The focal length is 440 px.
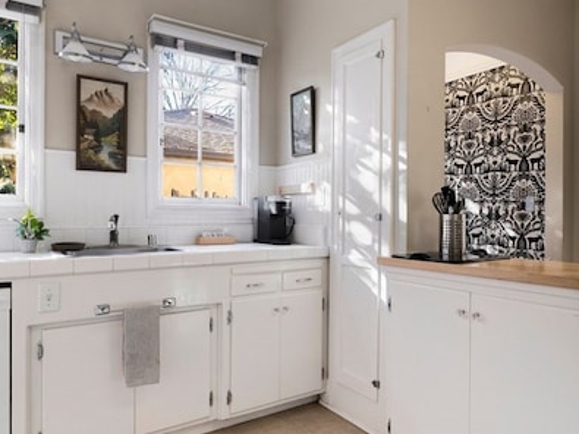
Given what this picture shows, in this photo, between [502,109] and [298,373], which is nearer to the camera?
[298,373]

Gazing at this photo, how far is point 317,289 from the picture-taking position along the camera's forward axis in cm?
290

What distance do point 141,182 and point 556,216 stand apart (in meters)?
3.14

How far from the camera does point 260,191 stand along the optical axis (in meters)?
3.48

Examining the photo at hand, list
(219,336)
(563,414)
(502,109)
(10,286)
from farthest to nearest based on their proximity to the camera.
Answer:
1. (502,109)
2. (219,336)
3. (10,286)
4. (563,414)

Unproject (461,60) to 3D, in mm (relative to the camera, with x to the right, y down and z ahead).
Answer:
(1796, -1627, 4460)

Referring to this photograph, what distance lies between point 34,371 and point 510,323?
2091 mm

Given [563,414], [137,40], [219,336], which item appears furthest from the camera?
[137,40]

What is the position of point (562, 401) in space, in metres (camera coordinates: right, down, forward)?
(0.94, 0.63, 1.44)

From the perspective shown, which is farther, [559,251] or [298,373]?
[559,251]

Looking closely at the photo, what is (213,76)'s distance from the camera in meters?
3.36

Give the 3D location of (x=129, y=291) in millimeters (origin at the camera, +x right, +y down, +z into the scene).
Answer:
(-807, 378, 2290)

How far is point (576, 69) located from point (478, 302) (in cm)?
266

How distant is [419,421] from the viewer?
198 cm

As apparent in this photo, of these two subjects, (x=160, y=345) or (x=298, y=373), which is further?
(x=298, y=373)

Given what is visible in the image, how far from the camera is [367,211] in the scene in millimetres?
2616

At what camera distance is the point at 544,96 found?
11.9 ft

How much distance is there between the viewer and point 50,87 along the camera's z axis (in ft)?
9.10

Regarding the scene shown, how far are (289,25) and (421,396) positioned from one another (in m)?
2.78

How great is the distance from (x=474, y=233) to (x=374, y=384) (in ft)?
8.10

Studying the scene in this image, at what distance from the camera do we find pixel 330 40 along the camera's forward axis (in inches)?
116

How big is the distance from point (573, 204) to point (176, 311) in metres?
3.07

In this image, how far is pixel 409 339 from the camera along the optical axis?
6.65 feet
